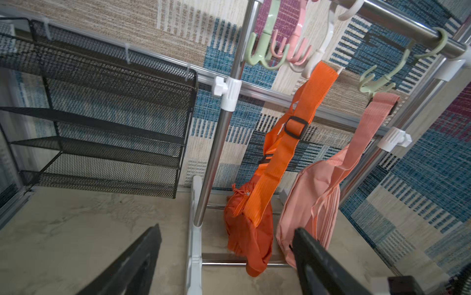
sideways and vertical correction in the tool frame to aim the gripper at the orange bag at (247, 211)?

right 1.5in and down 6.4in

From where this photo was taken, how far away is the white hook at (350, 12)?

~9.2in

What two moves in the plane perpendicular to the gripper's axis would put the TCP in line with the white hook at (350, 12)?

right 6.9in and up 5.4in

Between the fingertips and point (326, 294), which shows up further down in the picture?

point (326, 294)

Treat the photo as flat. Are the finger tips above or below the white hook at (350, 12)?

below

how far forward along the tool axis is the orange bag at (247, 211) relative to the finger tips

~6.5in

